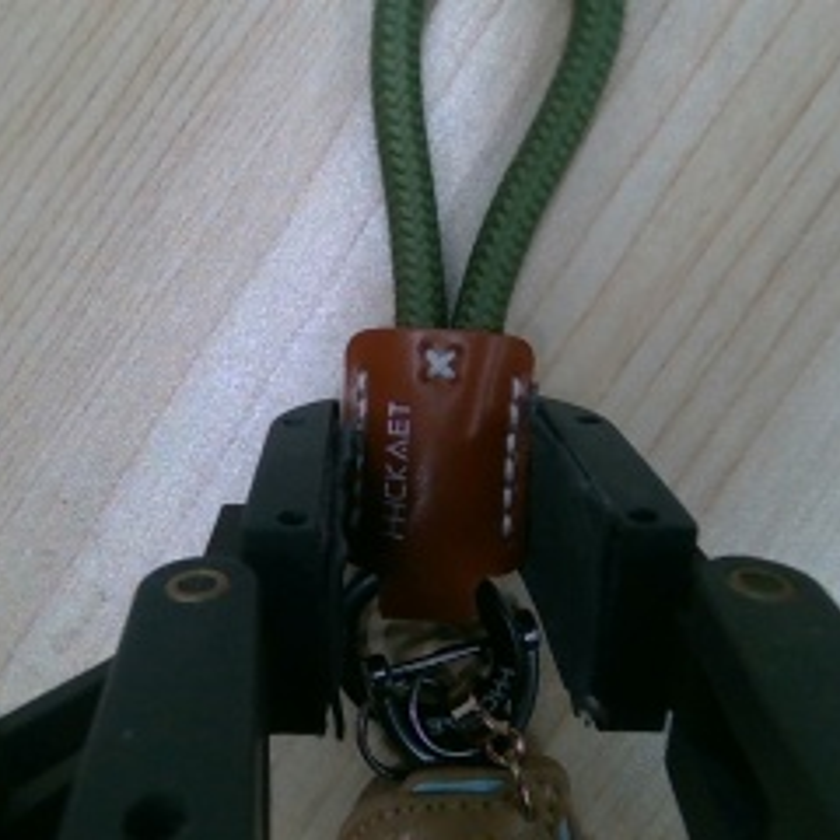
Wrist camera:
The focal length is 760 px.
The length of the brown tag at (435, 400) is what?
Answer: approx. 33 mm
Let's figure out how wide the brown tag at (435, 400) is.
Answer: approx. 20 mm
